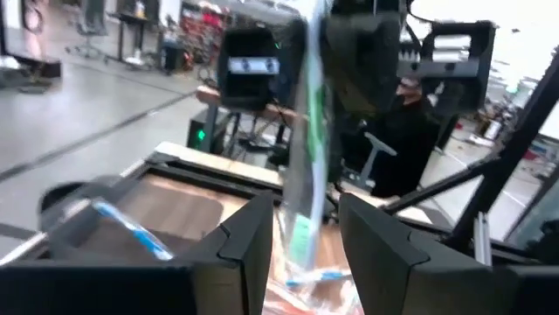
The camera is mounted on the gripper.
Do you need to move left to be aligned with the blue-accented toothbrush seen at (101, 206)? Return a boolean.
True
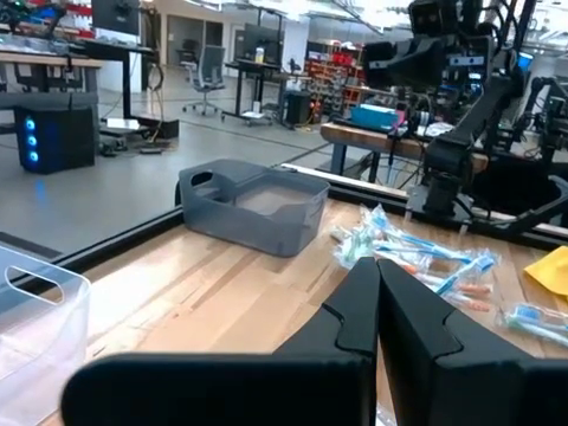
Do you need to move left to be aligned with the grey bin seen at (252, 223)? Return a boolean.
True
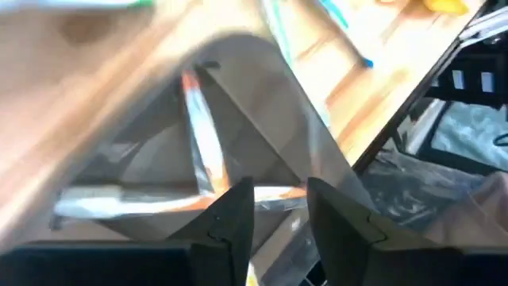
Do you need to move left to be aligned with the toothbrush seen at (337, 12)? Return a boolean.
False
